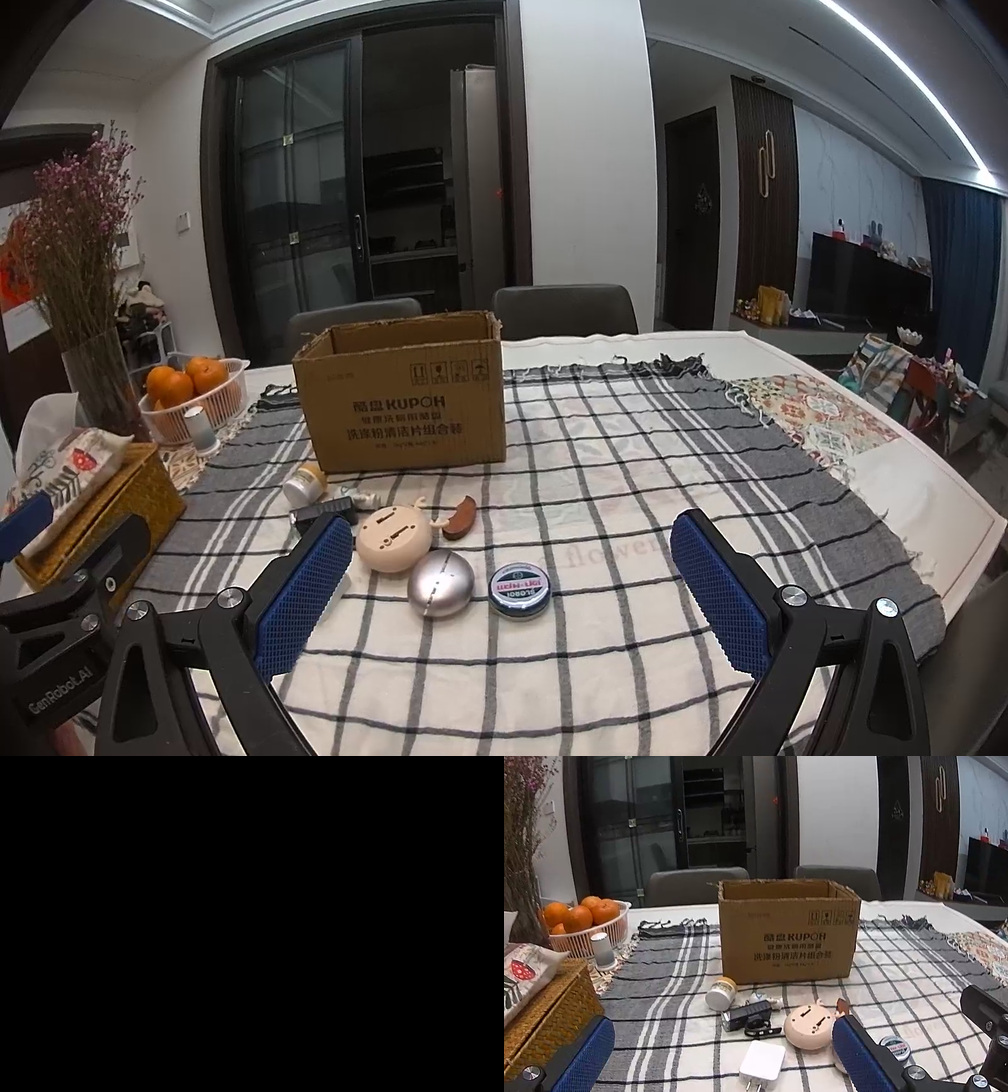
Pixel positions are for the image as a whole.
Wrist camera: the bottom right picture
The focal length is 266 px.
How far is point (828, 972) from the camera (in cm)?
43.7
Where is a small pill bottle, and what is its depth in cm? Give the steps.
Position in the image: (721, 992)
Edge pixels: (711, 1009), (732, 980)
Apparent size = √((732 - 711)² + (1009 - 980)²) = 36 px
Physical size ≈ 5.4 cm
Depth = focal length · physical size / apparent size = 266 · 5.4 / 36 = 39.9 cm
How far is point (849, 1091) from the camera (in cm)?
24.3
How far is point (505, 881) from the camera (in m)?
0.344
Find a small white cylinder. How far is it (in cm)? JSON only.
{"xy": [603, 951], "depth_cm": 50.6}
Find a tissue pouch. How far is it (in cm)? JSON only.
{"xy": [511, 1016], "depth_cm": 22.4}
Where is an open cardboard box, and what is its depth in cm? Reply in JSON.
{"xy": [789, 936], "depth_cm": 40.6}
